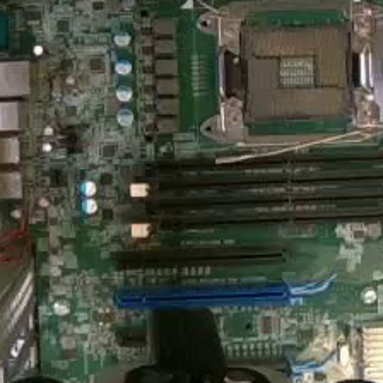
**Please tell me the depth of the CPU socket at (299, 72) as seen from the camera. Use mm.**
357

**How far does the camera sit from pixel (127, 219) (mm)?**
360

**From where this photo was taken, how far away is the green motherboard at (64, 46) (mm)?**
346

**What distance is pixel (146, 276) from the camera at (mm)?**
365

**How far away does pixel (242, 83) sit from the point where this was shot (mm)?**
354

